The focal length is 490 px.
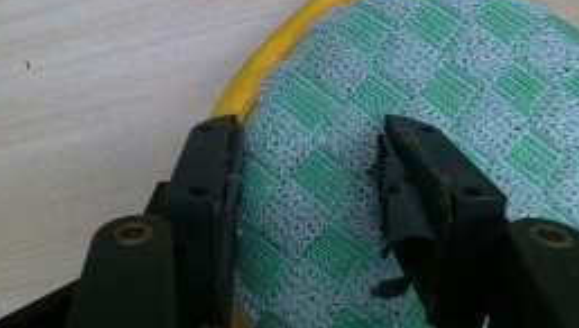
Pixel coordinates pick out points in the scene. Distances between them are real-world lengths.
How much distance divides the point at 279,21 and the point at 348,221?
0.208 ft

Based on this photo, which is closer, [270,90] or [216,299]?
[216,299]

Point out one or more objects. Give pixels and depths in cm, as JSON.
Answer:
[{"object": "round pot holder", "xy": [566, 131], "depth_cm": 10.9}]

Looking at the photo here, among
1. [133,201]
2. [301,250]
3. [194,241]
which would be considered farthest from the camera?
[133,201]

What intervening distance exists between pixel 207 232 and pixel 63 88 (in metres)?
0.078

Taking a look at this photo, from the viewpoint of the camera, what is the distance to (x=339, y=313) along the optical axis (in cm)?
10.1

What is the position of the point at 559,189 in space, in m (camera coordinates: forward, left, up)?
(0.108, -0.058, -0.005)

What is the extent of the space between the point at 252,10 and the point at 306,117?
46 mm

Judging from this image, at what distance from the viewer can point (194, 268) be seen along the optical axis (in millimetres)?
73

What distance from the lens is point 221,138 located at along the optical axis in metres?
0.092

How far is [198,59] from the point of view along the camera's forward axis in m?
0.130

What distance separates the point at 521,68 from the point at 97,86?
105 millimetres

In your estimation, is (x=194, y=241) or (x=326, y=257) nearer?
(x=194, y=241)

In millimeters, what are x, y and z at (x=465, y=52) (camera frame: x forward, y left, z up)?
(112, -40, 26)

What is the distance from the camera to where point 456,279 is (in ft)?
0.241

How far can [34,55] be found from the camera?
0.411 ft

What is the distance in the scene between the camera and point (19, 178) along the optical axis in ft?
0.395

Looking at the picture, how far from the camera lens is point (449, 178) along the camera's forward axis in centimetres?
7.3
